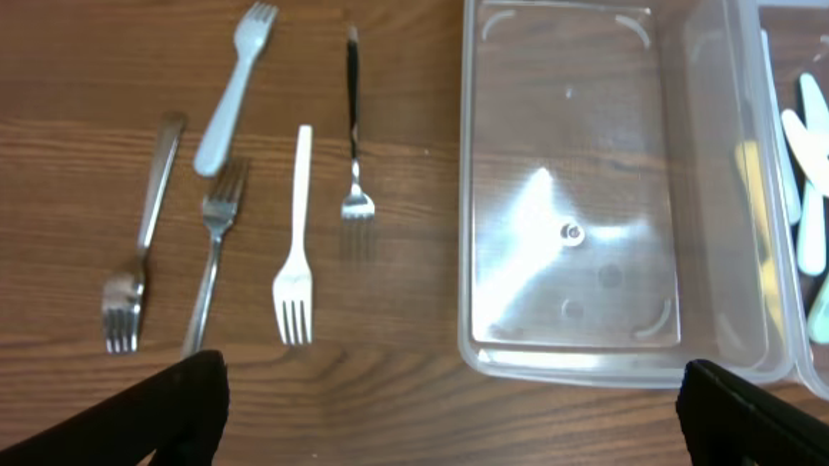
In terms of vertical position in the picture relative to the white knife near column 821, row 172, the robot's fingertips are further down.
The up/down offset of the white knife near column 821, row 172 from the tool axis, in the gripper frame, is 61 mm down.
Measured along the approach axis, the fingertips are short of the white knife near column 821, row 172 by 272 mm.
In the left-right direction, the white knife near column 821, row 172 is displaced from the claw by 290 mm to the right.
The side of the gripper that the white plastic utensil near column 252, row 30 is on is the left.
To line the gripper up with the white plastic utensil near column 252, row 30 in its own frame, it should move 170 mm to the left and 37 mm up.
